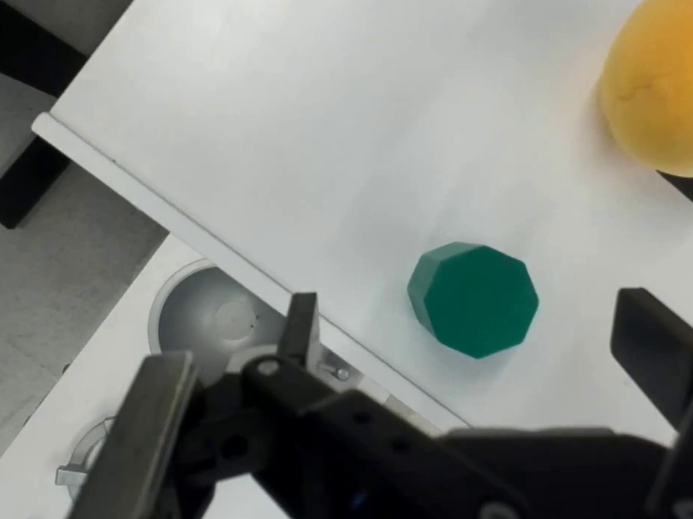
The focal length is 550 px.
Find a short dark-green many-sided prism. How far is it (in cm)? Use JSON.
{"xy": [475, 301], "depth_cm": 18.9}
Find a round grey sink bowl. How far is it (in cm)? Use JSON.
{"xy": [213, 321], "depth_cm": 61.4}
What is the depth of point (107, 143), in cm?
22.0
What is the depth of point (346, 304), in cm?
23.1
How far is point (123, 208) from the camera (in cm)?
100.5
